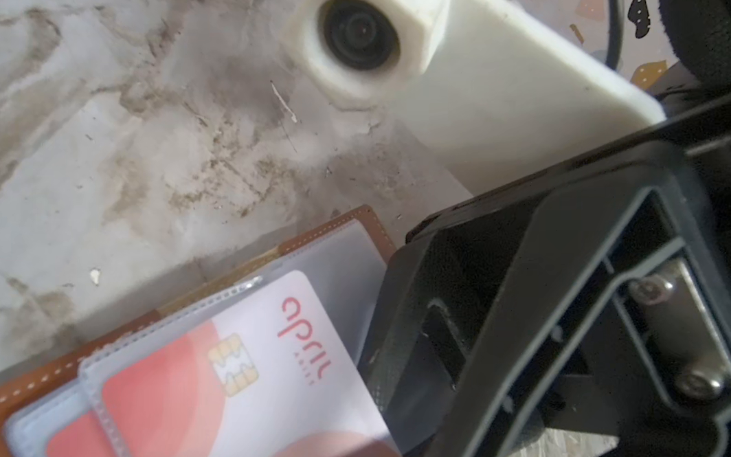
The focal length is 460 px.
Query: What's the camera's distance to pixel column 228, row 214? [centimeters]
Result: 14.8 cm
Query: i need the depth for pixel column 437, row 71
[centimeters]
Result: 12.9 cm
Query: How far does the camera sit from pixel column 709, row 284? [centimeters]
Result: 10.2 cm
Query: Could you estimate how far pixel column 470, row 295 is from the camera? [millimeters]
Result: 145 mm
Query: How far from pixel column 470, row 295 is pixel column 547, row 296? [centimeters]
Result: 5.2 cm
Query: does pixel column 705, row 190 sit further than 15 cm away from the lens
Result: no
